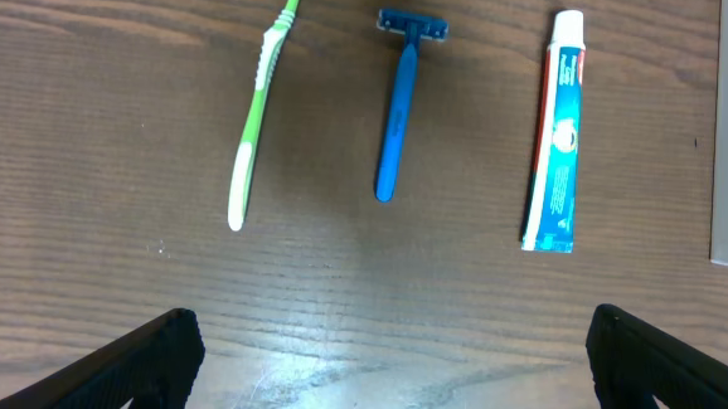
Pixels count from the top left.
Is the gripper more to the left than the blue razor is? yes
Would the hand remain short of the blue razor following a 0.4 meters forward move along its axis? no
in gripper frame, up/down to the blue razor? up by 0.050 meters
